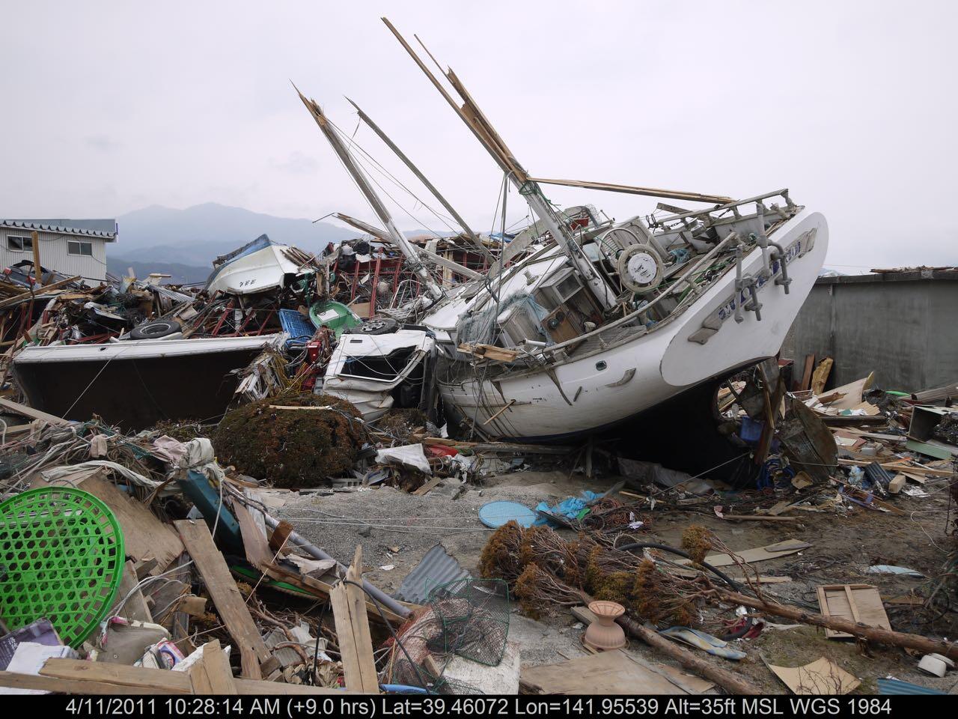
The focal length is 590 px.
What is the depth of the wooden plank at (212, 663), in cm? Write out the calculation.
Edge pixels: (214, 639), (214, 694)
True span ≈ 23.1 cm
Span in the image = 694 − 639 = 55 px
Depth = focal length × true span / span in the image = 590 × 23.1 / 55 = 247.8 cm
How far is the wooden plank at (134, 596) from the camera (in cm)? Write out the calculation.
Edge pixels: (128, 560), (150, 622)
True span ≈ 33.3 cm
Span in the image = √((150 − 128)² + (622 − 560)²) = 66 px
Depth = focal length × true span / span in the image = 590 × 33.3 / 66 = 297.7 cm
